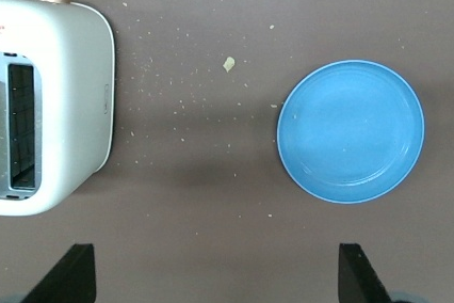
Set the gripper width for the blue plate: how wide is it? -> 0.197 m
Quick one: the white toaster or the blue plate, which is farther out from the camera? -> the blue plate
